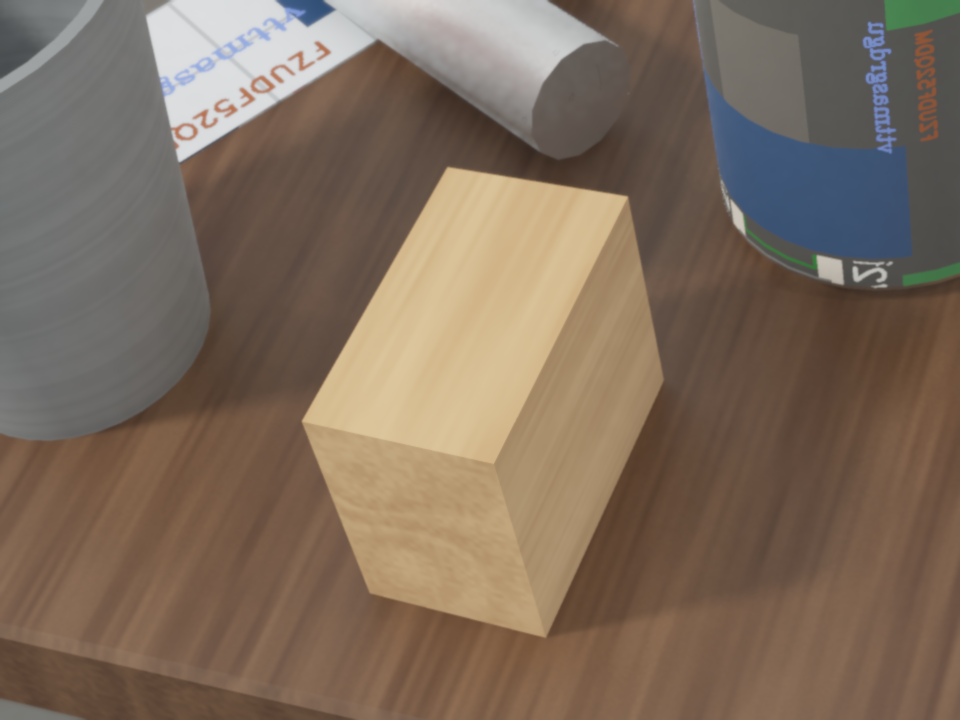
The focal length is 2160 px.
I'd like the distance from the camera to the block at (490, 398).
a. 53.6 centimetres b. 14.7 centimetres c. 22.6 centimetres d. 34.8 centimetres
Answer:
d
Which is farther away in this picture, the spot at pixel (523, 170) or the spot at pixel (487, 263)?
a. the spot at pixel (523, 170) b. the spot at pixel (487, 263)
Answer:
a
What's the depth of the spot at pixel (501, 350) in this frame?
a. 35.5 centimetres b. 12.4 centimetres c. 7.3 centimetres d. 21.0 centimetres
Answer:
a
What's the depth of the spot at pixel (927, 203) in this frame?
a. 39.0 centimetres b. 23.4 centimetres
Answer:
a
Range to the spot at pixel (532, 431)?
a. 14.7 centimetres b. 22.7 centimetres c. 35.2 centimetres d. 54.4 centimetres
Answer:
c
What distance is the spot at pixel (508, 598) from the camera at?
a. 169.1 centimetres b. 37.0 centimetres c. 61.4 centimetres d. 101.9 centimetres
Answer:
b
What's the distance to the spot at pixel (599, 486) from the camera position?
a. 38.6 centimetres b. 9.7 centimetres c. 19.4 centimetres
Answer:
a
